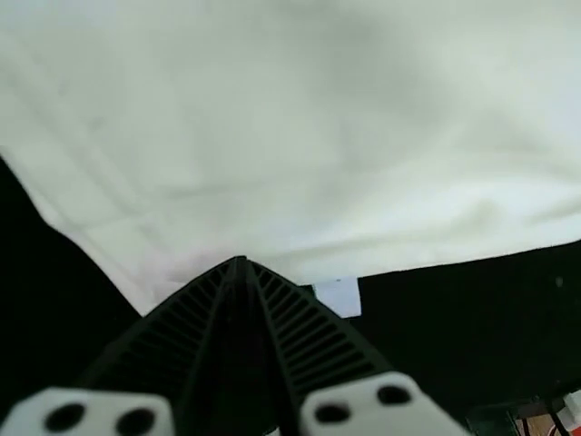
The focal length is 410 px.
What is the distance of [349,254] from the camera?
0.566 feet

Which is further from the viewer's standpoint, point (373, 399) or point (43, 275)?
point (43, 275)

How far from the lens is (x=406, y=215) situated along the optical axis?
0.541 ft

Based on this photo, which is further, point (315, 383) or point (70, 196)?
point (70, 196)

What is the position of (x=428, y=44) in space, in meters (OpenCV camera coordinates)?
(0.047, -0.053, 0.132)

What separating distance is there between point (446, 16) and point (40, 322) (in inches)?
7.16

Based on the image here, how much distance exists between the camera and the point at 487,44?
134 millimetres

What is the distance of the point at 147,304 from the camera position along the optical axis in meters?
0.161

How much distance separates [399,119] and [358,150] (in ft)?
0.058

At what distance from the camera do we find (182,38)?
120 mm

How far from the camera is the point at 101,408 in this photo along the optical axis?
7.0 centimetres

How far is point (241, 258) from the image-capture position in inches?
5.07

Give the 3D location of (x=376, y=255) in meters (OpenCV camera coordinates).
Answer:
(0.040, 0.018, 0.174)

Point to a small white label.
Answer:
[337,297]

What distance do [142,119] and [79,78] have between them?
0.068ft

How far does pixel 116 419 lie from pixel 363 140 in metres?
0.115

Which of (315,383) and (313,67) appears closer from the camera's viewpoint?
(315,383)

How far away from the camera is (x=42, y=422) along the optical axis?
0.067 meters
